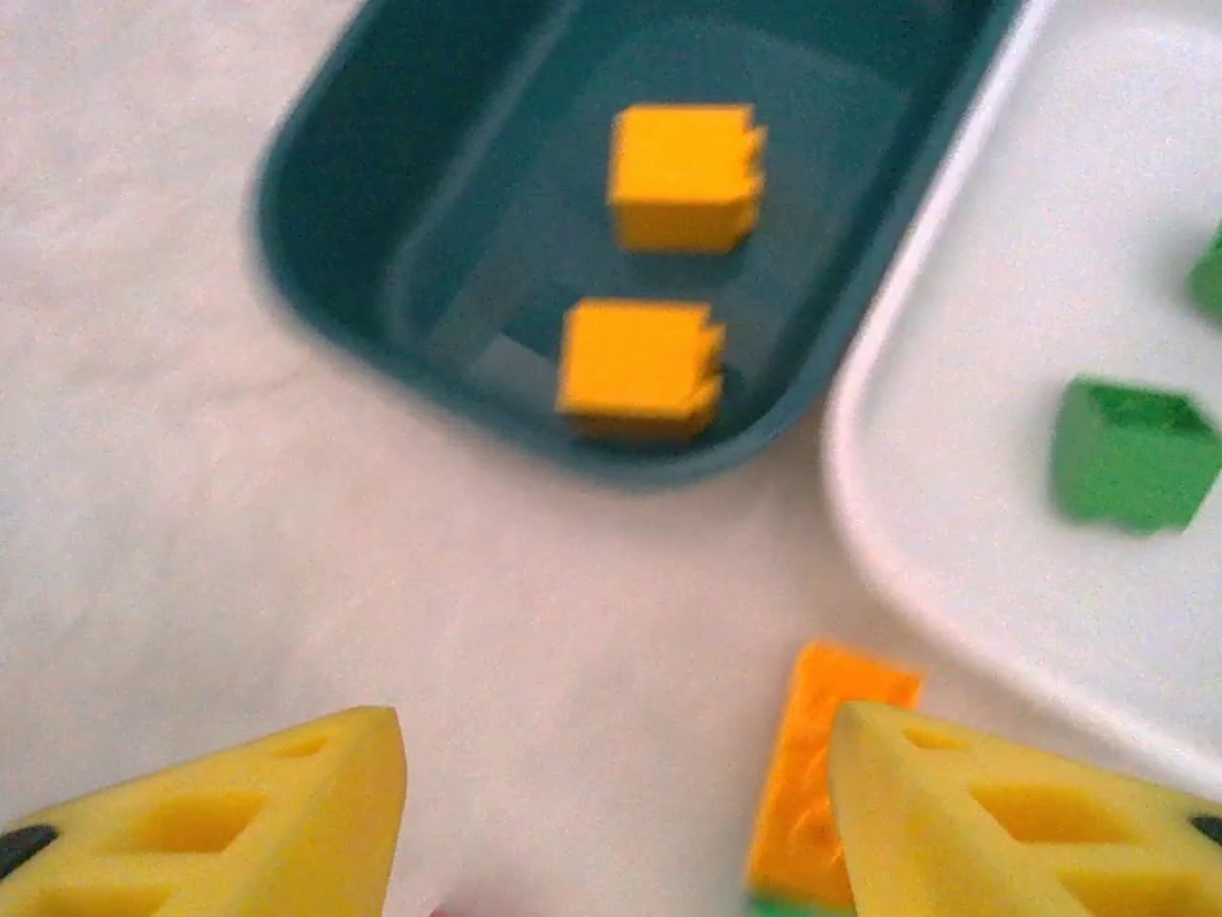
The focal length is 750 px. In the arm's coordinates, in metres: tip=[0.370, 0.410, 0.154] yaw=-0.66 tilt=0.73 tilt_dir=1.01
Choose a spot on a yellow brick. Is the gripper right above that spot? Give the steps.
Yellow brick: at (684, 186)
Spot straight below the gripper: (652, 699)
Gap right in the image ≈ 0.015 m
Gap up in the image ≈ 0.151 m
Image right, in the arm's axes = (cos(yaw), sin(yaw)) = (cos(-0.66), sin(-0.66)) = (0.790, -0.613)
Image up, in the arm's axes = (-sin(yaw), cos(yaw)) = (0.613, 0.790)
Move = gap right × image right + gap up × image up = 0.015 × (0.790, -0.613) + 0.151 × (0.613, 0.790) = (0.104, 0.110) m
New position = tip + move = (0.370, 0.410) + (0.104, 0.110) = (0.474, 0.520) m
Length of the move = √(0.104² + 0.110²) = 0.151 m
Lined up (within 0.02 m)? 0.151 ≥ 0.02, so no
